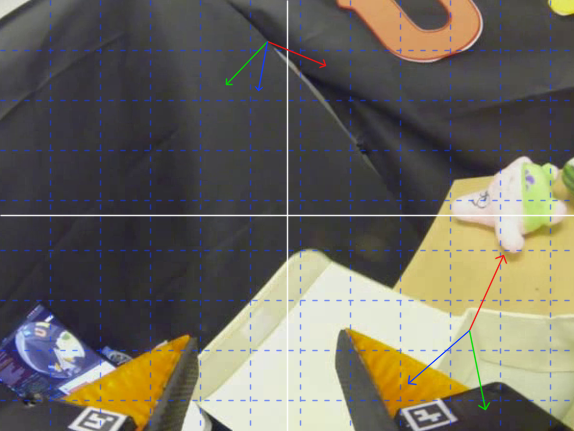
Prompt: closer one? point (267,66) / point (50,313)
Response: Point (50,313)

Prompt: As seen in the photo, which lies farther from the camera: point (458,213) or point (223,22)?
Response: Point (223,22)

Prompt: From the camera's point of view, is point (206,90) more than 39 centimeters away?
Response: Yes

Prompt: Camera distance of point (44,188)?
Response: 66.8 centimeters

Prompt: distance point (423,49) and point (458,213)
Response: 44.4 centimeters

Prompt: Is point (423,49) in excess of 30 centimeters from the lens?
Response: Yes

